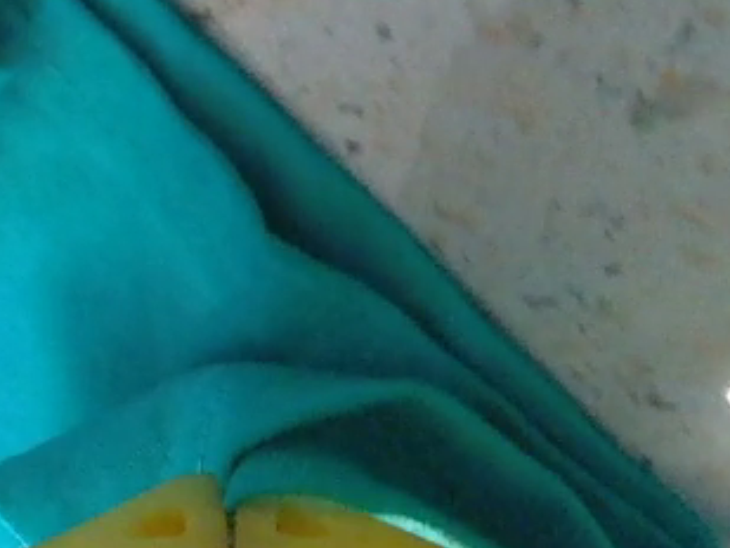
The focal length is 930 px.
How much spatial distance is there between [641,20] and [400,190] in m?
0.03

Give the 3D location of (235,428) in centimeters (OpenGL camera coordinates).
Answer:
(-1.4, -1.7, -10.2)

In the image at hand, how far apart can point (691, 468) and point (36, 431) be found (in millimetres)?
96

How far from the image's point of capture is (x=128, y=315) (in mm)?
118

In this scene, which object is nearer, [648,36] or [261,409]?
[648,36]

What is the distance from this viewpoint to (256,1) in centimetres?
8.7

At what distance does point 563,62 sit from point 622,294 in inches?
0.88

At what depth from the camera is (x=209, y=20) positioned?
0.09 meters

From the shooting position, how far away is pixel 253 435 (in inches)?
3.96

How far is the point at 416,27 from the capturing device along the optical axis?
0.267 feet

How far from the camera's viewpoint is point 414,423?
0.10m

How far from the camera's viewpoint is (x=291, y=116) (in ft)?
0.31

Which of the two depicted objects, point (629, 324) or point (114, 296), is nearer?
point (629, 324)

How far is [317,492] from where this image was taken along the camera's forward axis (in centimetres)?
9.6

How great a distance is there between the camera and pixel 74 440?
12.9 cm

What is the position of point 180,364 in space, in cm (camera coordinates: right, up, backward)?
(-2.3, -1.2, -11.7)

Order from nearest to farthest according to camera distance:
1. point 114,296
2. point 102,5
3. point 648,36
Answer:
point 648,36 < point 102,5 < point 114,296

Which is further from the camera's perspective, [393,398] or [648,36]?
[393,398]

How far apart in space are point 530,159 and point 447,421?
29 mm

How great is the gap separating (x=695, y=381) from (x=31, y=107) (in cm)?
7.6

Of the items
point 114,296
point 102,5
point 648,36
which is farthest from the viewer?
point 114,296

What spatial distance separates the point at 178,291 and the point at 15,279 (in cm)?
3.1

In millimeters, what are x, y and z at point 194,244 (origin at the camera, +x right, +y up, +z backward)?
(-20, 3, -105)
